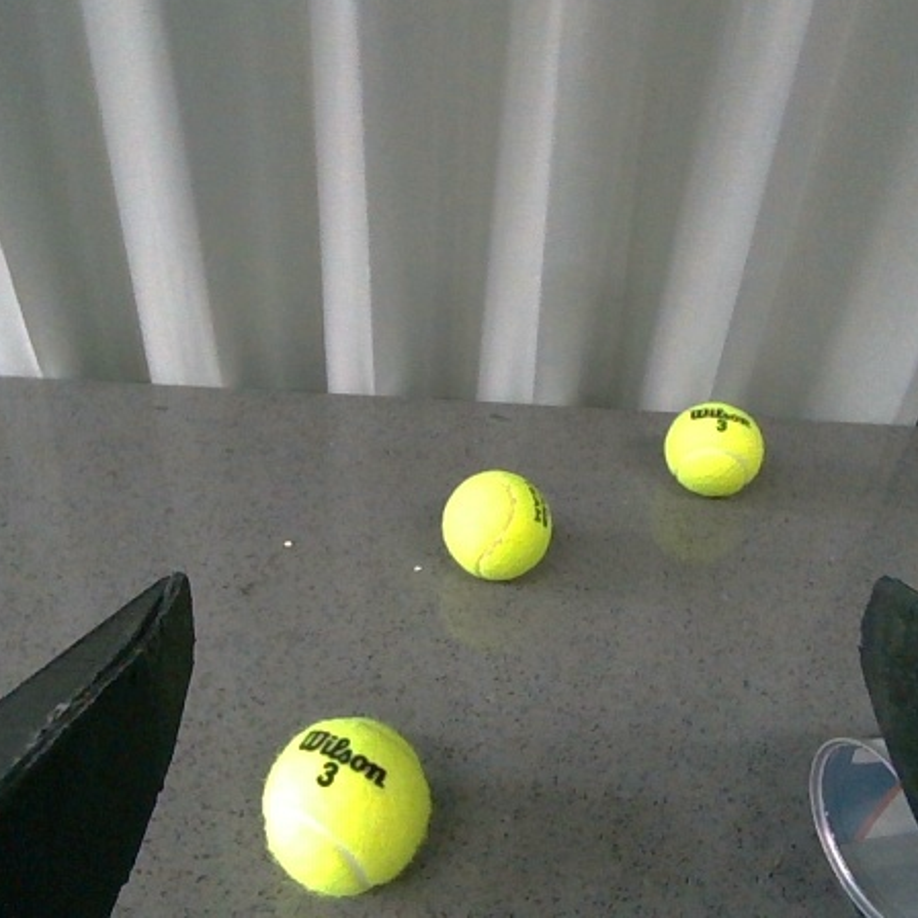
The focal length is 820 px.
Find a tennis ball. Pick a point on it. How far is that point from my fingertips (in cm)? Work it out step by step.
Where the fingertips would meet: at (517, 610), depth ≈ 10.2 cm
Tennis ball: at (349, 804), depth ≈ 31.1 cm
Forward = object depth - fingertip depth = 31.1 - 10.2 = 20.9 cm
Right of the fingertips ≈ -4.6 cm
Down from the fingertips ≈ 11.9 cm
Straight-line distance = √(forward² + right² + down²) = √(20.9² + (-4.6)² + 11.9²) = 24.5 cm
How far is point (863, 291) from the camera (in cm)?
66.5
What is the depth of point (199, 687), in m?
0.43
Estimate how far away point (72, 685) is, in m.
0.08
